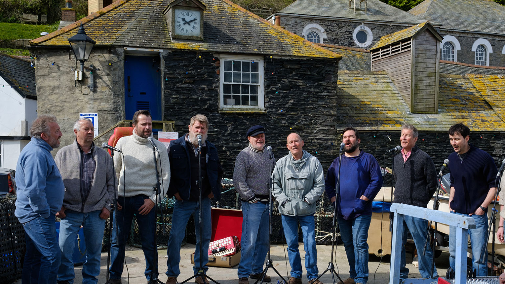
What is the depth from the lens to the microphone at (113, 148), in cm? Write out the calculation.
Edge pixels: (101, 145), (121, 151)
Real size parallel to the image plane: about 23.8 cm
Size in the image = sqrt((121 - 101)^2 + (151 - 145)^2) = 21 px
Focal length: about 510 px
Distance = focal length * real size / size in the image = 510 * 23.8 / 21 = 578.0 cm
